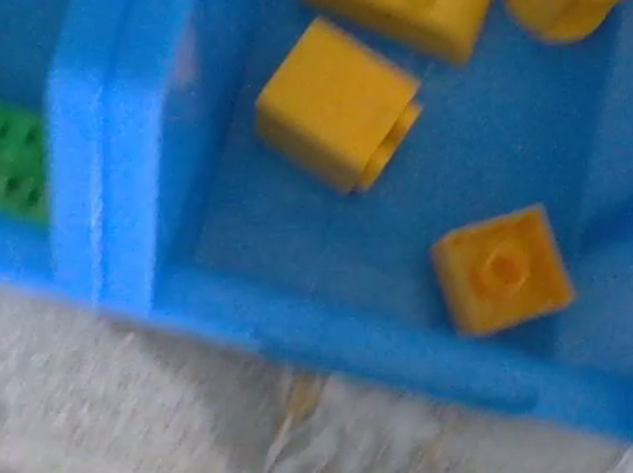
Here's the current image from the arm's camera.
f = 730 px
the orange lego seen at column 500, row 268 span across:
0.04 meters
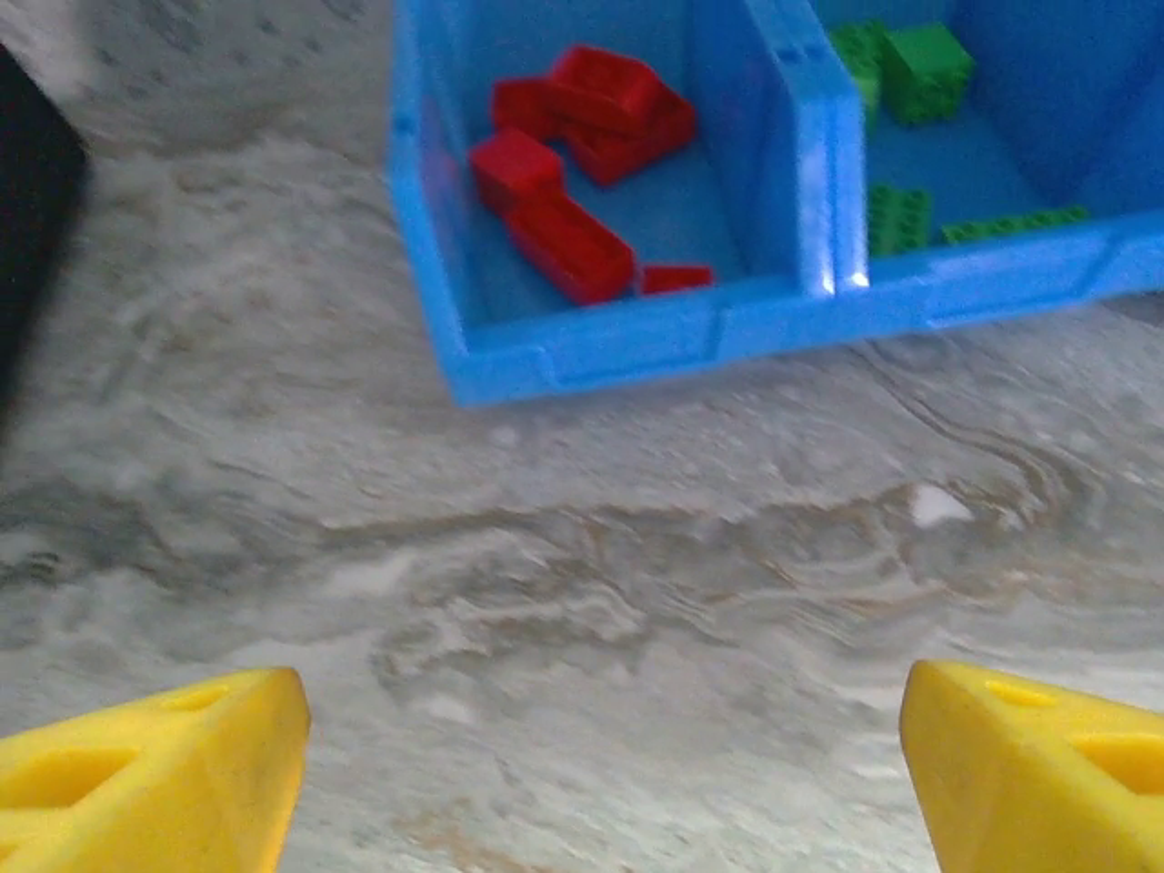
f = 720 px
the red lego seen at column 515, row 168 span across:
0.04 meters
